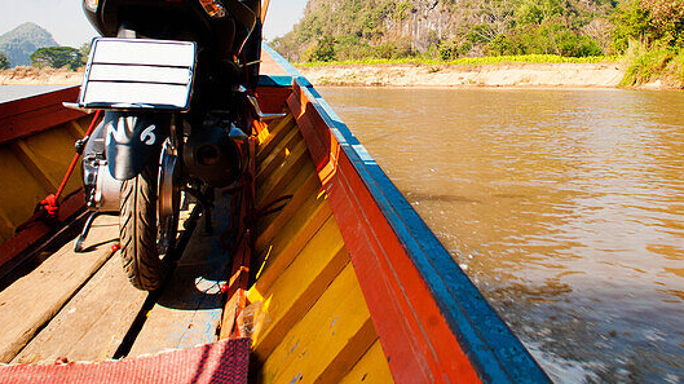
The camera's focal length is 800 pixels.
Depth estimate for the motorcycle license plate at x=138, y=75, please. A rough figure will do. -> Close to 172 centimeters.
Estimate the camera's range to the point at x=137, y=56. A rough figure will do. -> It's about 173 centimeters away.
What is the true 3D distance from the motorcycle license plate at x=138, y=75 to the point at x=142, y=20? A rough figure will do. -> Approximately 15 centimeters.
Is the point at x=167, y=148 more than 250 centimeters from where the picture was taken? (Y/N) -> N
